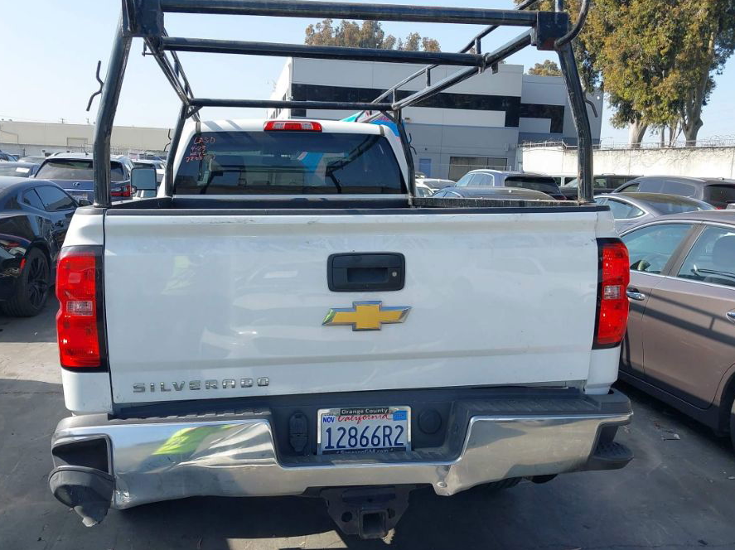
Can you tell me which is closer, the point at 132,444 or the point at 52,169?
the point at 132,444

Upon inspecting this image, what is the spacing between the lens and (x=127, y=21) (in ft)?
7.87

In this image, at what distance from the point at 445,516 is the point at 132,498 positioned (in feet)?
5.85

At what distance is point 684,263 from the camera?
4.77m

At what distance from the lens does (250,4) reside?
2470mm

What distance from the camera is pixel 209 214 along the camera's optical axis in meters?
2.32

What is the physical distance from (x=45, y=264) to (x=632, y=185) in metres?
11.7

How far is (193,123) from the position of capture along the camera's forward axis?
471 centimetres

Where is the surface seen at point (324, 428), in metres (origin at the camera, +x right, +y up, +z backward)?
(-0.17, -0.62, -2.53)

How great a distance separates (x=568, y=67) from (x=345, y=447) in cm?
190

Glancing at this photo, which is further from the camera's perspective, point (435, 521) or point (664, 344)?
point (664, 344)

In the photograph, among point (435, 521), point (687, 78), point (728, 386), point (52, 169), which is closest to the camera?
point (435, 521)

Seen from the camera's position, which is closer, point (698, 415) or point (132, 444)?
point (132, 444)

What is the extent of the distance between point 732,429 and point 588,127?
2497 millimetres

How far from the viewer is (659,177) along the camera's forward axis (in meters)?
12.4

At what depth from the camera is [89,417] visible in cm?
235

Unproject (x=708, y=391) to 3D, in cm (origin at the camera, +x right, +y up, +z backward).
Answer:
(229, -78, -429)

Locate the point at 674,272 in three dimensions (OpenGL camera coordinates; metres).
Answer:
(2.33, 0.02, -4.81)

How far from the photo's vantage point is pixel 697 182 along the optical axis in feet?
36.3

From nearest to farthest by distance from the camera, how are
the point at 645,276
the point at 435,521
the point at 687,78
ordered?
1. the point at 435,521
2. the point at 645,276
3. the point at 687,78

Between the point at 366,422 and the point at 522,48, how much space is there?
1.93 m

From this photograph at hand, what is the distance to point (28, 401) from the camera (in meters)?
4.82

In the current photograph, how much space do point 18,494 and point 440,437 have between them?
8.18 ft
